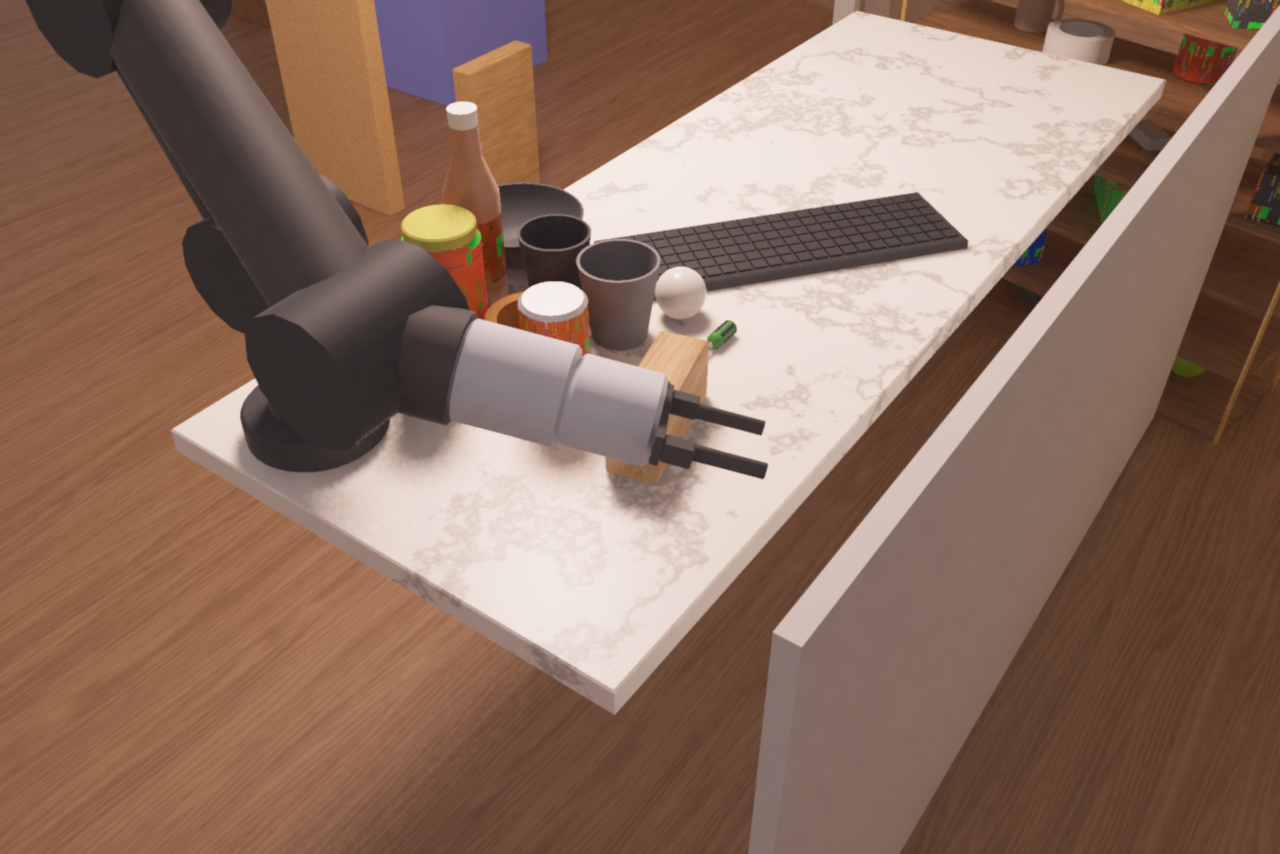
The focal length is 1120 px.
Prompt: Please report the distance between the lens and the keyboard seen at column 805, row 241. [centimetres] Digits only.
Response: 134

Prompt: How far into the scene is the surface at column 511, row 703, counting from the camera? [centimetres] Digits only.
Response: 159

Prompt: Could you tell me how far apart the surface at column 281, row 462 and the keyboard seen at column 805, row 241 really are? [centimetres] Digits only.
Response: 66

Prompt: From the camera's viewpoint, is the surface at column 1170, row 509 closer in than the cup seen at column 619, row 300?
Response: No.

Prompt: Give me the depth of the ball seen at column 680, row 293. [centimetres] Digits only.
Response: 121

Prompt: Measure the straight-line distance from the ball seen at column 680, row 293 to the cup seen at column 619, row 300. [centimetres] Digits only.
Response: 9

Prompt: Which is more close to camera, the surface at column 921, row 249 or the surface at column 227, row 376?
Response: surface at column 921, row 249

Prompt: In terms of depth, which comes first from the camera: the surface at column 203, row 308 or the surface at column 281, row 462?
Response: surface at column 281, row 462

